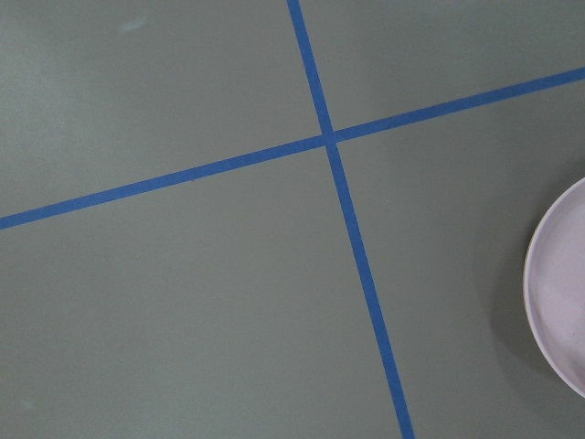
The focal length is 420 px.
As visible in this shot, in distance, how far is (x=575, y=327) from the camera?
341 millimetres

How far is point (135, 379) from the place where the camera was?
354 mm

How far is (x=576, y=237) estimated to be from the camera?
1.133ft

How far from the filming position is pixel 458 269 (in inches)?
13.91

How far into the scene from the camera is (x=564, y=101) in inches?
14.15

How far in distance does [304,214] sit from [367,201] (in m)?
0.054

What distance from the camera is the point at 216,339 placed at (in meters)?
0.355

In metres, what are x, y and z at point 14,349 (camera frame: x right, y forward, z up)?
(-0.236, 0.358, -0.109)

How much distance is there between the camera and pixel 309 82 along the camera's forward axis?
36.6 cm

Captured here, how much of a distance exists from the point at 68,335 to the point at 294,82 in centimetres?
28.8

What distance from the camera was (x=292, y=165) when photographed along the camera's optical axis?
362mm

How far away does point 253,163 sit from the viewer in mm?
363

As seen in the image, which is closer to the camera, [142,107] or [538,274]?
[538,274]

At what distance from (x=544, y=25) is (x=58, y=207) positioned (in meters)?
0.447

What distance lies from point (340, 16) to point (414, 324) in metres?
0.270

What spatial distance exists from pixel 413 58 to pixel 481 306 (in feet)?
0.713

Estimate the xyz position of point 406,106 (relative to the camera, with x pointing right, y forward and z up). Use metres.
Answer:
(0.097, 0.363, 0.098)

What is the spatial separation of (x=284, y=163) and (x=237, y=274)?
4.05 inches

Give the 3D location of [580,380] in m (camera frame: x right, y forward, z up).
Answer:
(0.225, 0.329, -0.125)
